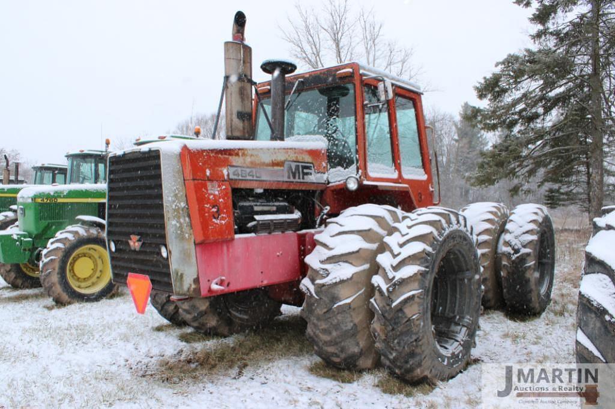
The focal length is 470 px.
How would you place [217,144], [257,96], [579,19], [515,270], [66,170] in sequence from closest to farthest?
[217,144]
[257,96]
[515,270]
[66,170]
[579,19]

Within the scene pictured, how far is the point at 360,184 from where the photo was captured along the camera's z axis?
414cm

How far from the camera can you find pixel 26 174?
62156 mm

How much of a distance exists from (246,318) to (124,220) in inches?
63.9

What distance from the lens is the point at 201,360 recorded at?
4016mm

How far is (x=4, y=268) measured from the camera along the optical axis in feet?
27.8

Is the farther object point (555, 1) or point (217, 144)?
point (555, 1)

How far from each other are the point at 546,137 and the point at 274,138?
15053mm

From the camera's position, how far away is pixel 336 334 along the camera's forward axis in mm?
3334

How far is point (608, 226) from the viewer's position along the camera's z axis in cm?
238

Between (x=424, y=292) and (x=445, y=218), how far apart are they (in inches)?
27.9

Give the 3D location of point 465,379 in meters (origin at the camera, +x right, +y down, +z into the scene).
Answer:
(1.22, 1.35, 3.64)

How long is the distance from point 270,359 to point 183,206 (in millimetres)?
1688

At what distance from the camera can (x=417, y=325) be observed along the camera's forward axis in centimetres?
329

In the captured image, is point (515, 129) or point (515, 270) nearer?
point (515, 270)

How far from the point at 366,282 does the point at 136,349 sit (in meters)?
2.50

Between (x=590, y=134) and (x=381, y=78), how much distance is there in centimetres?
1456

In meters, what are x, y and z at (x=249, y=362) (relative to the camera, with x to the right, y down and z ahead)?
(-0.49, 1.35, 4.02)

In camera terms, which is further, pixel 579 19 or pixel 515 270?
pixel 579 19

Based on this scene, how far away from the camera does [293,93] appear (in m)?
4.61

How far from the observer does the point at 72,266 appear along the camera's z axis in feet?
23.8

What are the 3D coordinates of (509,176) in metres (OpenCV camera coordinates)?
(7.13, -1.01, 16.62)

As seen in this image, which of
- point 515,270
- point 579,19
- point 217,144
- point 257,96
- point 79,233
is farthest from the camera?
point 579,19
